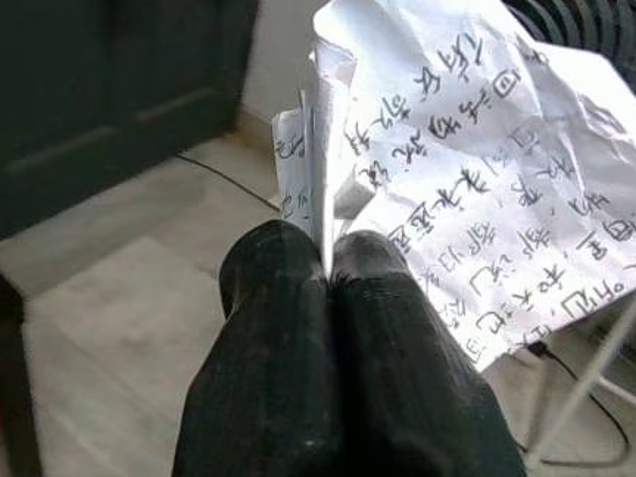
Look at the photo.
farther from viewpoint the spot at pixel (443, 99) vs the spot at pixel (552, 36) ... spot at pixel (552, 36)
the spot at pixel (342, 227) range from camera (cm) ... 10.7
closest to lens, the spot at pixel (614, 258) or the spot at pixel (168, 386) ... spot at pixel (614, 258)
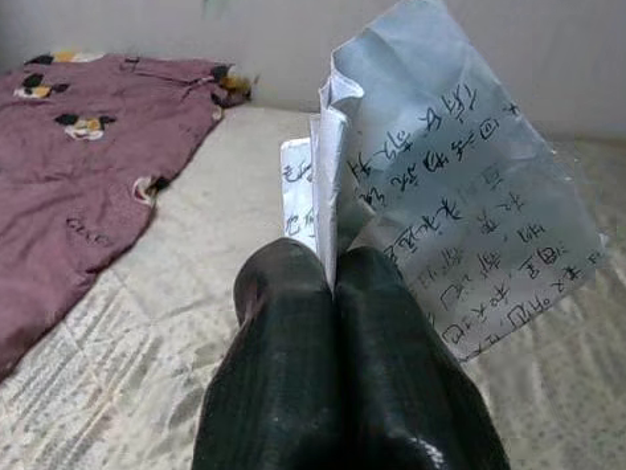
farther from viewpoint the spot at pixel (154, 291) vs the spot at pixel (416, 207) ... spot at pixel (154, 291)
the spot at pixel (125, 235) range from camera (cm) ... 83.2
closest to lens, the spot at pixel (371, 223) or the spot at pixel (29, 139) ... spot at pixel (371, 223)
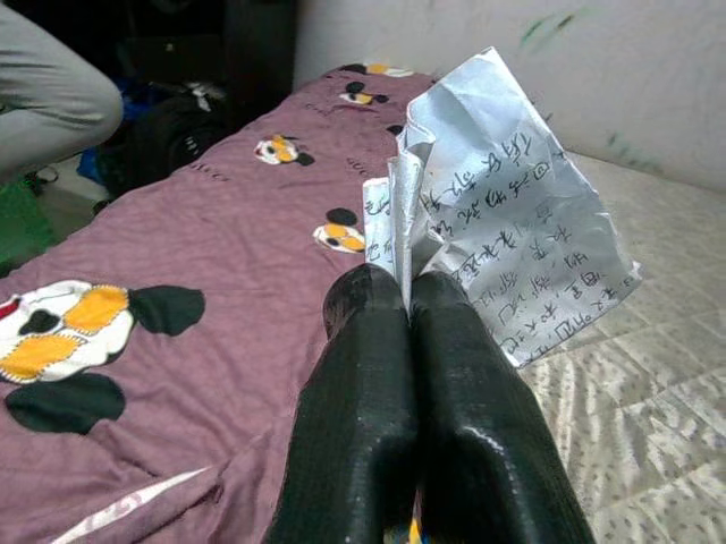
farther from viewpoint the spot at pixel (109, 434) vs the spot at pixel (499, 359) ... spot at pixel (109, 434)
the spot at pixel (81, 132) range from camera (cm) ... 91.7
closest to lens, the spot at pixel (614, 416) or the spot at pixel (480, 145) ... spot at pixel (480, 145)
